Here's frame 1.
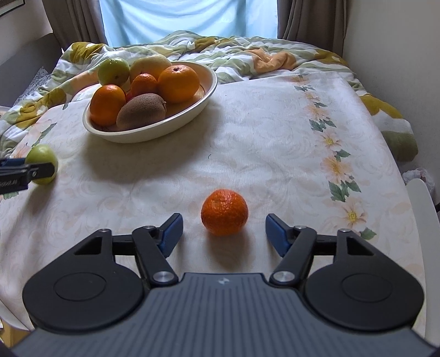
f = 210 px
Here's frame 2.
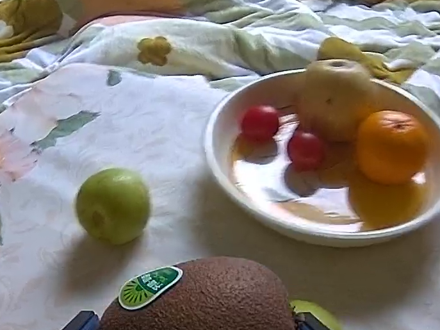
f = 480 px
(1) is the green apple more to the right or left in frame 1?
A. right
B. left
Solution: B. left
